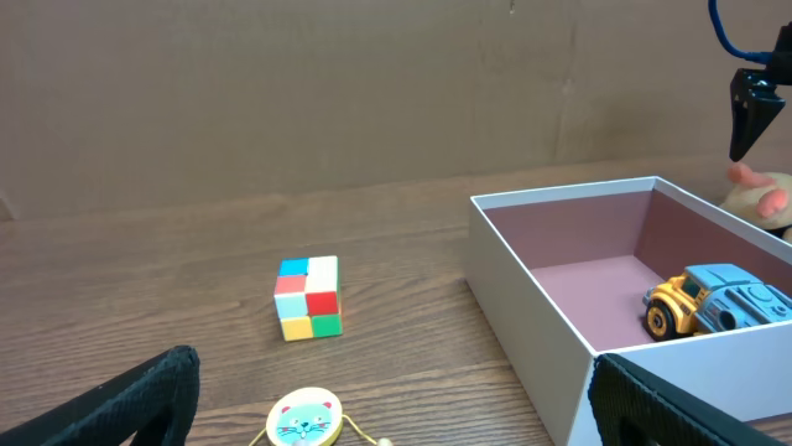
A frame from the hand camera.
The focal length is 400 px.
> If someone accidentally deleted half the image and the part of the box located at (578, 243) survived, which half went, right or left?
left
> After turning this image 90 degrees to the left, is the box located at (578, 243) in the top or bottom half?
top
